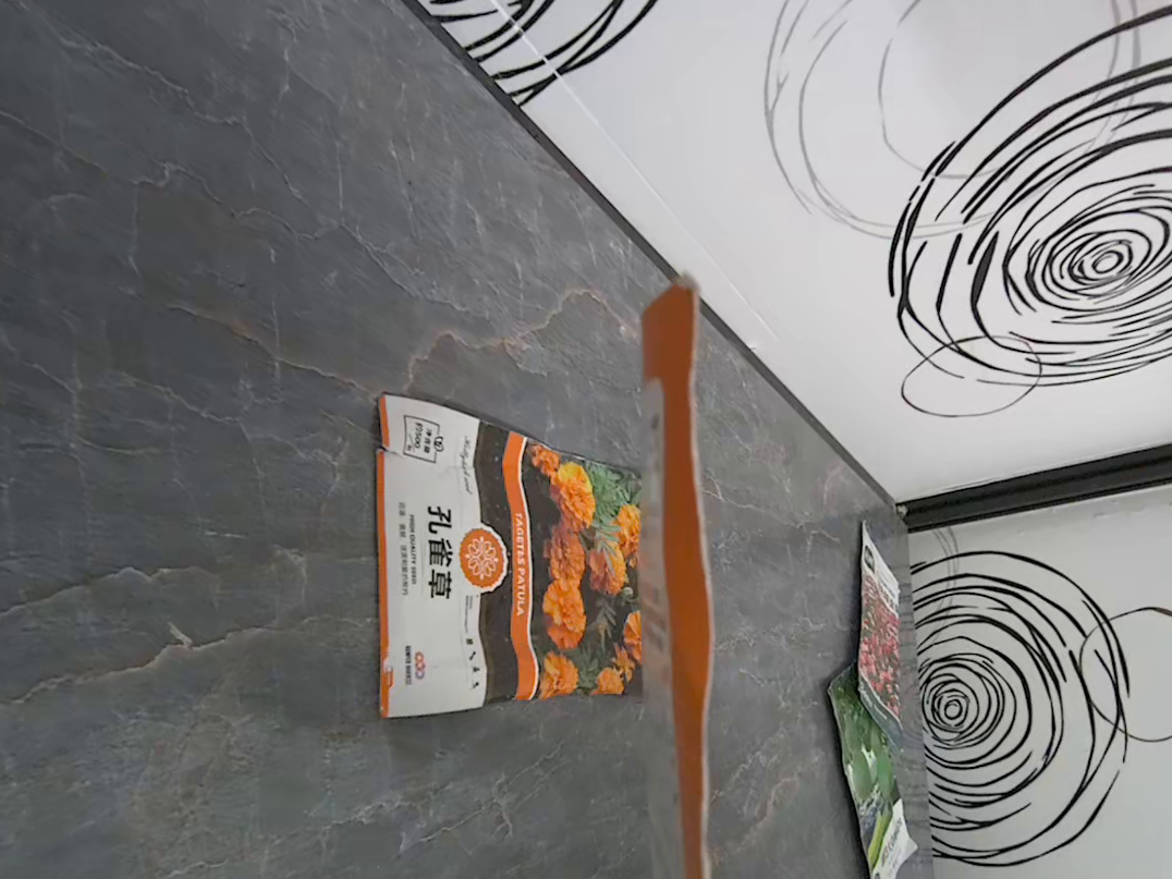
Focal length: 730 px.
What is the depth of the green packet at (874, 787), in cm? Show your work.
Real size: about 17.4 cm
Edge pixels: (846, 670), (896, 873)
Size in the image = sqrt((896 - 846)^2 + (873 - 670)^2) = 209 px
Distance from the camera = focal length * real size / size in the image = 730 * 17.4 / 209 = 60.8 cm
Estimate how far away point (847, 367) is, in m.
0.630
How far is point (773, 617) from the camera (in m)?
0.516
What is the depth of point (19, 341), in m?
0.184
